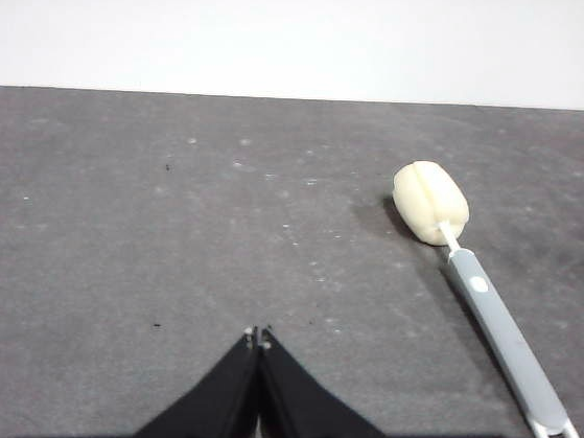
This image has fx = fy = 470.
(1) Tell me the along-axis distance from the gripper's tips to the brush at pixel [485, 297]. Report lengths in cm. No need to be exact. Digits only.
Solution: 18
(2) The gripper must shift which way to line up with the brush at pixel [485, 297], left or right?
Solution: right
